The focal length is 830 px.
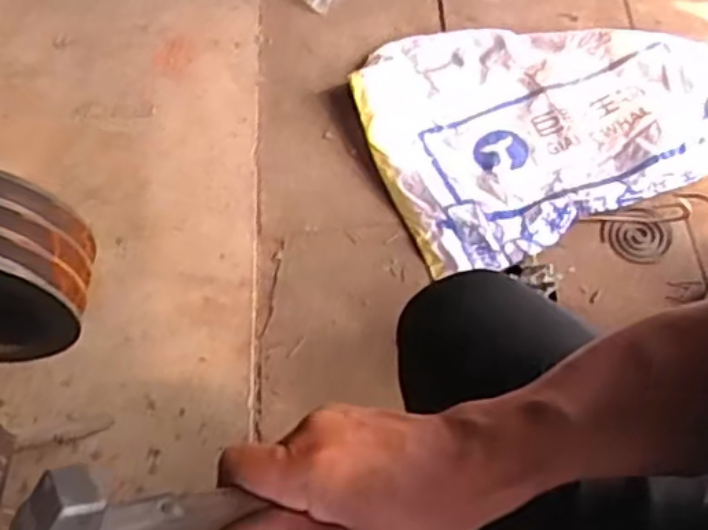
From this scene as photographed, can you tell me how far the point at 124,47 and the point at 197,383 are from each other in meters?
0.563

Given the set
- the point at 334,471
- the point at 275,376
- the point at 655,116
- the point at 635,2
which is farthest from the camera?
the point at 635,2

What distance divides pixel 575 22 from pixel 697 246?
0.407 metres

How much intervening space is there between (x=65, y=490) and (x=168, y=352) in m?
0.756

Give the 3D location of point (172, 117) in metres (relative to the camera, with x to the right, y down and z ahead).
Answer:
(-0.266, -0.216, 1.218)

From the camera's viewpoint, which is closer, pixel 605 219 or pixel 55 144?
pixel 605 219

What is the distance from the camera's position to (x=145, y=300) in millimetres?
1087

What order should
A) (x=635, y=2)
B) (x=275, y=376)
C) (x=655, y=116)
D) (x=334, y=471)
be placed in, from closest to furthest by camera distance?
(x=334, y=471) → (x=275, y=376) → (x=655, y=116) → (x=635, y=2)

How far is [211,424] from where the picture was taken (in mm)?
1017

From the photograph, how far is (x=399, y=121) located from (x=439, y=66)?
12.1 cm

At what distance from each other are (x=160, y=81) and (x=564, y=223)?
632 millimetres

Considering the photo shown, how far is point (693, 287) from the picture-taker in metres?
1.045

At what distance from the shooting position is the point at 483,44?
1241mm

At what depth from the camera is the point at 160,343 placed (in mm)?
1063

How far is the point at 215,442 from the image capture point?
1006 mm

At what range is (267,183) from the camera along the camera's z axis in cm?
116.5

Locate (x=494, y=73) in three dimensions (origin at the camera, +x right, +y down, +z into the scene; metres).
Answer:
(0.207, -0.283, 1.224)

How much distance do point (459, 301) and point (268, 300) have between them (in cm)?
44.8

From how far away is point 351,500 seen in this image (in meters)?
0.378

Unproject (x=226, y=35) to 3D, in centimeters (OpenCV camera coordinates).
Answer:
(-19.8, -35.7, 129.2)

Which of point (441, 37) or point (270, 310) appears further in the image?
point (441, 37)

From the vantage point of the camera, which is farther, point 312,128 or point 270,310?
point 312,128

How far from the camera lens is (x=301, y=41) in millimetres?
1287
